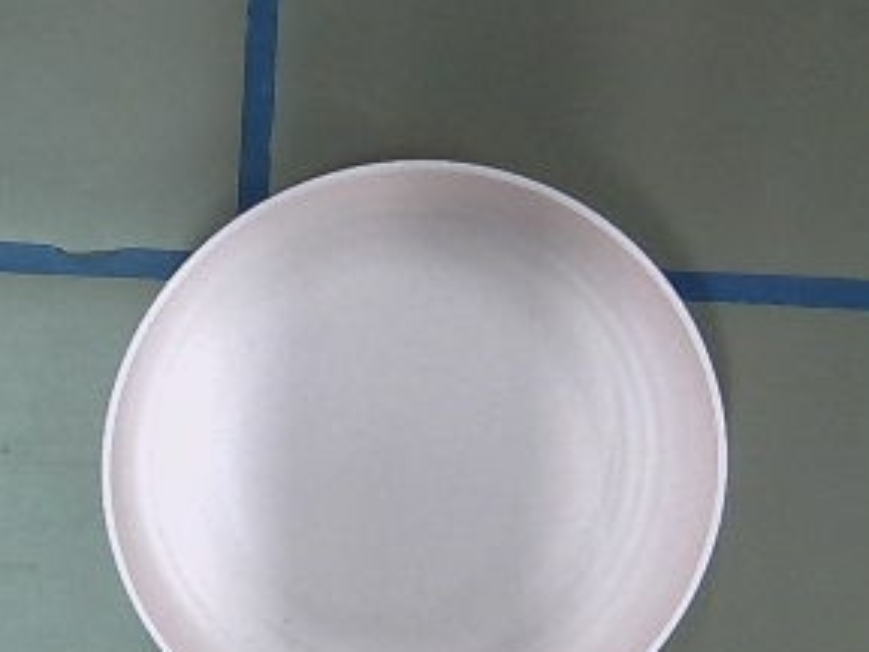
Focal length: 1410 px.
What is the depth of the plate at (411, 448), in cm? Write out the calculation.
Physical size ≈ 19.6 cm
Edges: (104, 464), (725, 464)
Size in the image = 725 - 104 = 621 px
Depth = focal length * physical size / size in the image = 1410 * 19.6 / 621 = 44.5 cm
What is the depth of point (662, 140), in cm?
45.0
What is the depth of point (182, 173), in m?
0.449
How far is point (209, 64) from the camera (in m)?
0.443
